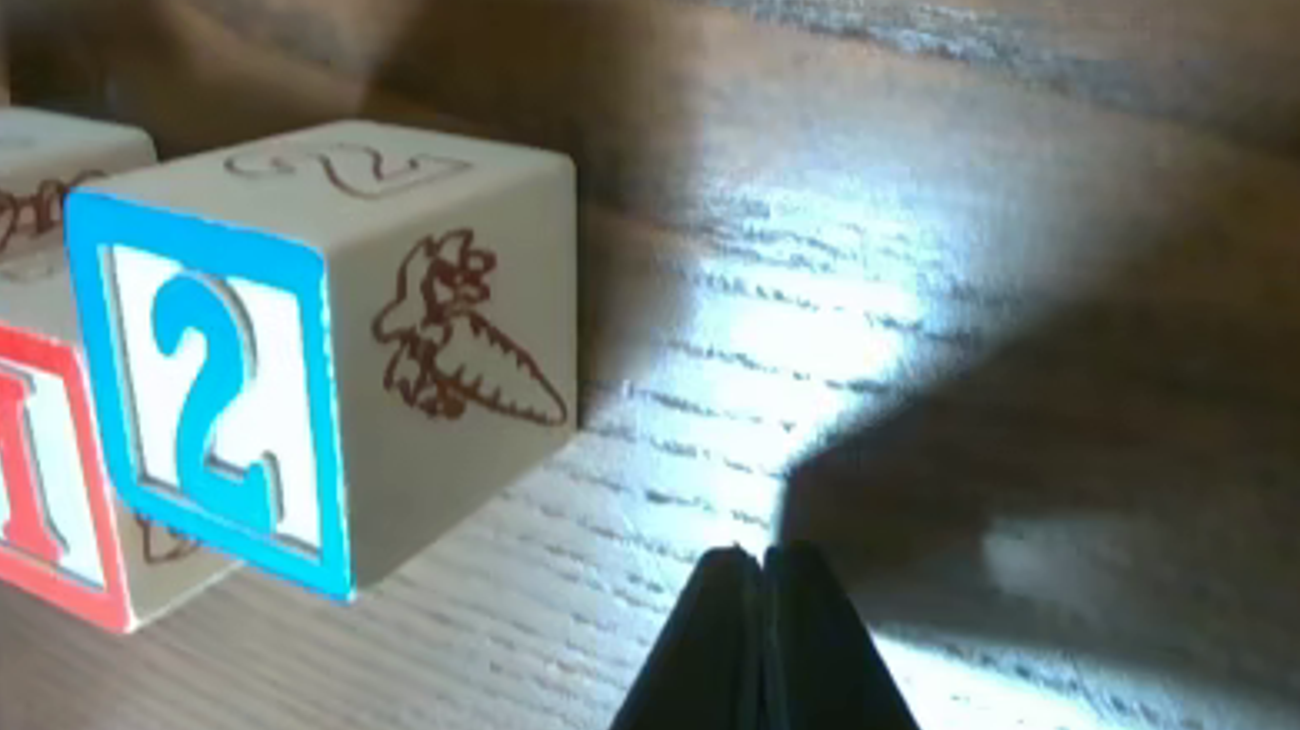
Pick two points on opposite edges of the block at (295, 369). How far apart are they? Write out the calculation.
Actual size ≈ 4.0 cm
Opposite edges: (99, 405), (575, 320)
Size in the image = √((575 − 99)² + (405 − 320)²) = 484 px
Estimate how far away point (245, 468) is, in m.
0.084
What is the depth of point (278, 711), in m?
0.147
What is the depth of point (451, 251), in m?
0.085
